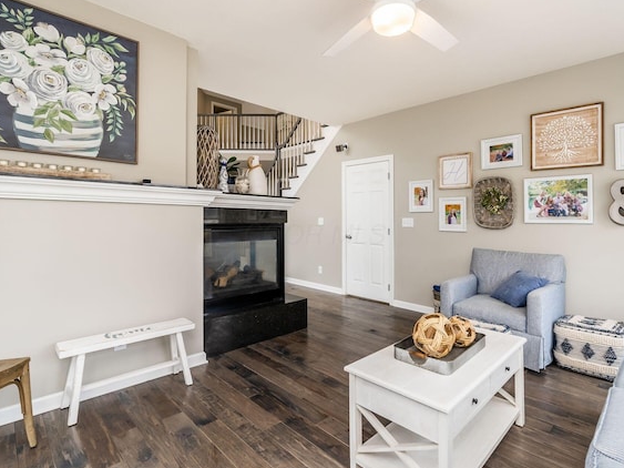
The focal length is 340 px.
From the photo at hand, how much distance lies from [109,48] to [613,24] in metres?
3.57

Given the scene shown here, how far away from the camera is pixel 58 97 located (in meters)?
2.16

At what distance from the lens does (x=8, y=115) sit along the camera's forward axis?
2013mm

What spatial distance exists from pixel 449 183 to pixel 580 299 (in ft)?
5.58

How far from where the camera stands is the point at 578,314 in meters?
3.13

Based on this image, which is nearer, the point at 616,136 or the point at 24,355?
the point at 24,355

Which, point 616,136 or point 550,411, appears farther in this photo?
point 616,136

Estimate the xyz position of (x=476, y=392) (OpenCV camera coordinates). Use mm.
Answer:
(698, 672, 1454)

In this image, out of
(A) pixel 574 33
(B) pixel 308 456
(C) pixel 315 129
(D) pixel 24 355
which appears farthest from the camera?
(C) pixel 315 129

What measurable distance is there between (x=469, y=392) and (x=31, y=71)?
2903mm

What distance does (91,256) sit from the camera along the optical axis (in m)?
2.25

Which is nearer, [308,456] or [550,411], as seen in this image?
[308,456]

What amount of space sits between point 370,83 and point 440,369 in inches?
118

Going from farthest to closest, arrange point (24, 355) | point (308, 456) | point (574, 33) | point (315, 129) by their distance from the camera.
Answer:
1. point (315, 129)
2. point (574, 33)
3. point (24, 355)
4. point (308, 456)

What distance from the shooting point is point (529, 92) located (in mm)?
3373

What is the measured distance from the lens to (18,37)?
6.67 ft

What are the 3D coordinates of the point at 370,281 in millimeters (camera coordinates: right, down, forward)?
(841, 674, 4897)

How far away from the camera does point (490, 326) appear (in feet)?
9.25

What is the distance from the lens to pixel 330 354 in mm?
2981

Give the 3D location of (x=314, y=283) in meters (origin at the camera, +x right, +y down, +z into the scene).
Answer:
(0.04, 0.83, 5.76)

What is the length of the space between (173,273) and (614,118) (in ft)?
12.7

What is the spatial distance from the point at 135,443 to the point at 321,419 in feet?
3.27

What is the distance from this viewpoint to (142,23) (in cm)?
250
